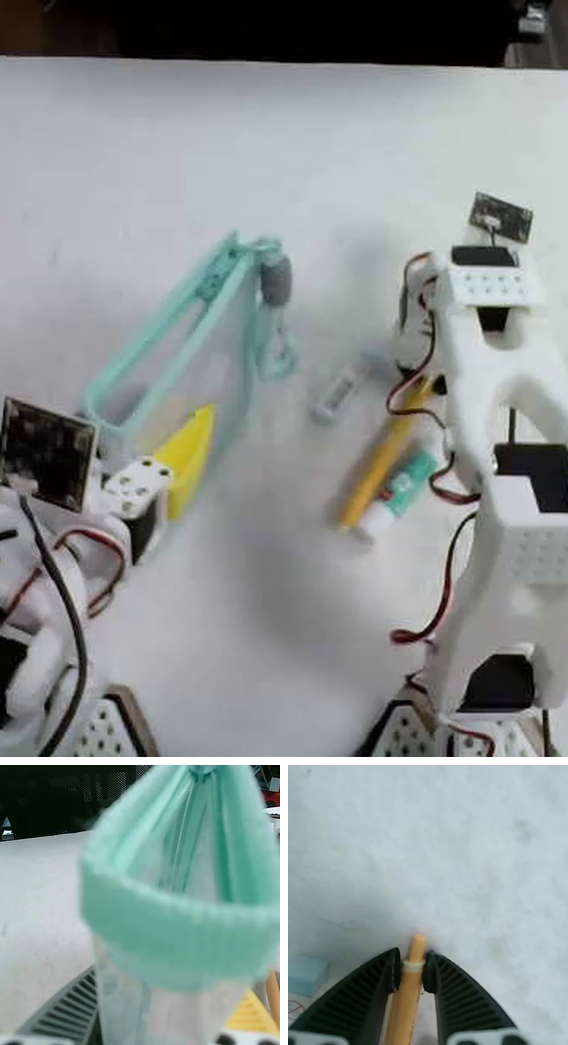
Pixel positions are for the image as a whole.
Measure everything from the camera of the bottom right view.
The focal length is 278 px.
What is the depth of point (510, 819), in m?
0.115
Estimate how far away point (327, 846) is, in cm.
12.2
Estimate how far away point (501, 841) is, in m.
0.119
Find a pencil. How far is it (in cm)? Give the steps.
Position in the image: (405, 1013)
Endpoints: (397, 996), (418, 1000)
Size in the image = sqrt((418 - 397)**2 + (1000 - 996)**2) = 21 px
Real size ~ 1.0 cm
Distance = focal length * real size / size in the image = 278 * 1.0 / 21 = 13.2 cm
